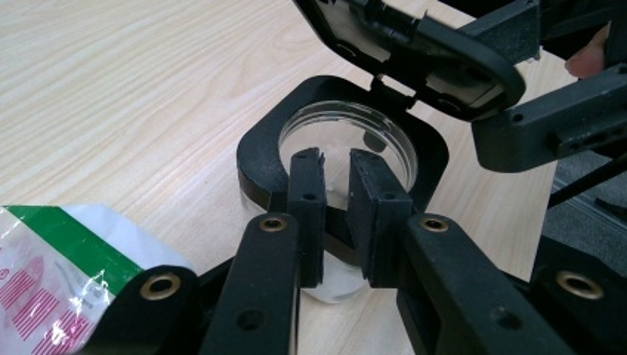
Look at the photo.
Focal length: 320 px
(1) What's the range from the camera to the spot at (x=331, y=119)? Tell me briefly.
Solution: Approximately 15 cm.
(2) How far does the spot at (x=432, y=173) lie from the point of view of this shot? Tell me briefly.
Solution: The spot at (x=432, y=173) sits about 13 cm away.
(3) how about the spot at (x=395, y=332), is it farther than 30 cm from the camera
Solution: Nope
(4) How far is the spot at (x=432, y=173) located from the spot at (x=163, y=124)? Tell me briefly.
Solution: Around 19 cm, point to point.
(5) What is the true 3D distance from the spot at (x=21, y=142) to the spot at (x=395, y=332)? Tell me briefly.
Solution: 25 cm or so.
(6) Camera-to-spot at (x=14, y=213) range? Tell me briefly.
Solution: Roughly 13 cm from the viewpoint.
